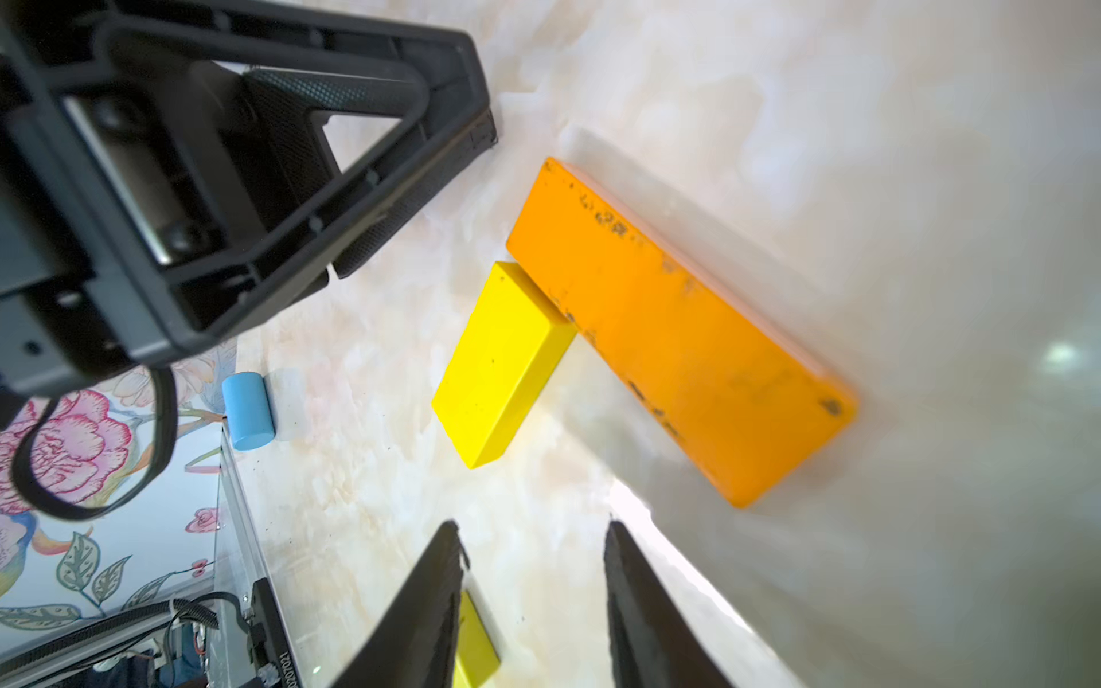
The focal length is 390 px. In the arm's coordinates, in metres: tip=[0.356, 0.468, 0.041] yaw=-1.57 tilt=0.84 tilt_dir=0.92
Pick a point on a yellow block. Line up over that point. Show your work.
Yellow block: pixel (518, 335)
Spot straight below the gripper: (595, 520)
Error right in the image ≈ -0.016 m
Error up in the image ≈ 0.050 m
Image right, in the arm's axes = (cos(yaw), sin(yaw)) = (cos(-1.57), sin(-1.57)) = (0.001, -1.000)
Image up, in the arm's axes = (-sin(yaw), cos(yaw)) = (1.000, 0.001)
Move = error right * image right + error up * image up = -0.016 * (0.001, -1.000) + 0.050 * (1.000, 0.001) = (0.050, 0.016) m
Target = tip + move = (0.356, 0.468) + (0.050, 0.016) = (0.406, 0.484) m
Distance to move = sqrt(0.050^2 + 0.016^2) = 0.052 m
Already lined up (within 0.02 m)? 0.052 >= 0.02, so no
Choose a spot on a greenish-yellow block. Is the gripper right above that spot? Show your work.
Greenish-yellow block: pixel (476, 655)
Spot straight below the gripper: (595, 520)
Error right in the image ≈ -0.049 m
Error up in the image ≈ -0.060 m
Image right, in the arm's axes = (cos(yaw), sin(yaw)) = (cos(-1.57), sin(-1.57)) = (0.001, -1.000)
Image up, in the arm's axes = (-sin(yaw), cos(yaw)) = (1.000, 0.001)
Move = error right * image right + error up * image up = -0.049 * (0.001, -1.000) + (-0.060) * (1.000, 0.001) = (-0.060, 0.049) m
Target = tip + move = (0.356, 0.468) + (-0.060, 0.049) = (0.296, 0.517) m
Distance to move = sqrt((-0.060)^2 + 0.049^2) = 0.077 m
Lined up (within 0.02 m)? 0.077 >= 0.02, so no
